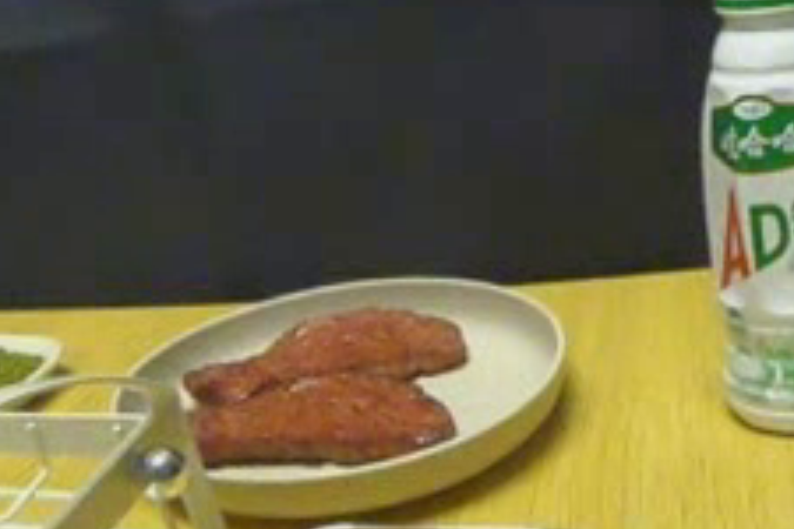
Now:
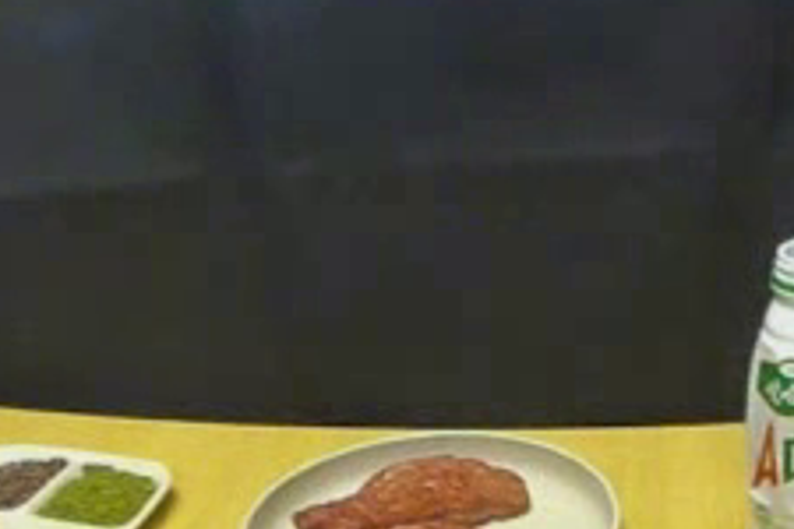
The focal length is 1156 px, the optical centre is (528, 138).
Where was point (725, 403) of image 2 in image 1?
[690, 221]
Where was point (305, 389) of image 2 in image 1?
[226, 259]
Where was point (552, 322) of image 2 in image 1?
[497, 165]
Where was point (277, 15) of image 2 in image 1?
out of view
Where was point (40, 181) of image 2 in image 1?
out of view
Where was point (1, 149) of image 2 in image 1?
out of view
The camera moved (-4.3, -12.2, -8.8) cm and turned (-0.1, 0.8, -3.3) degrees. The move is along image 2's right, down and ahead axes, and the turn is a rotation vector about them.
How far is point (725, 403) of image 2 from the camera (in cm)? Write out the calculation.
Match in image 1: (690, 221)
Lens distortion: too large to triangulate
Depth by eye: about 73.3 cm
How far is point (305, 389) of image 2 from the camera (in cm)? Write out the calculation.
Match in image 1: (226, 259)
Lens distortion: too large to triangulate
Depth by eye: about 77.0 cm
